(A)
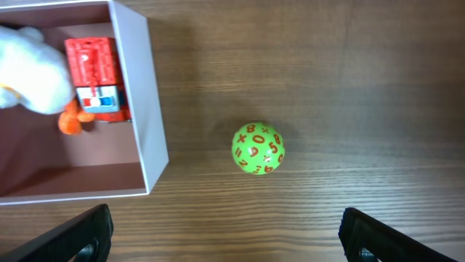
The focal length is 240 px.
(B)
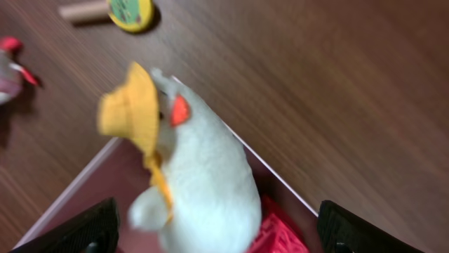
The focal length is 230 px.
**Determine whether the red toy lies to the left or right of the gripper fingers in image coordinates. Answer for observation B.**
Left.

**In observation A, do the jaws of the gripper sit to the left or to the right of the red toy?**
Right.

